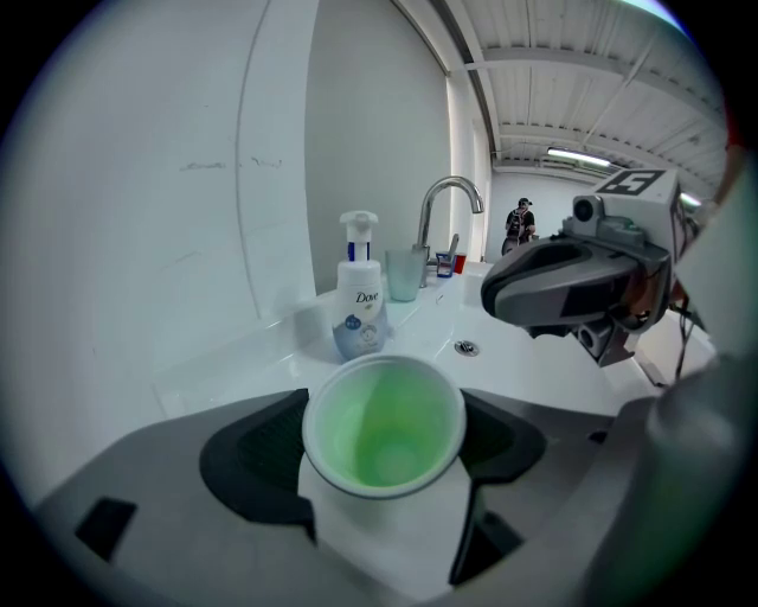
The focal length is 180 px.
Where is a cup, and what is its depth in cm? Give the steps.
Position in the image: (406, 264)
Edge pixels: (405, 249), (405, 300)
Span in pixels = 300 - 249 = 51 px
Physical span: about 9.9 cm
Depth = focal length * physical span / span in pixels = 180 * 9.9 / 51 = 34.9 cm
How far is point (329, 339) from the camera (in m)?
0.254
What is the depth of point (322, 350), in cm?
23.3
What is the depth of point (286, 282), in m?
0.233
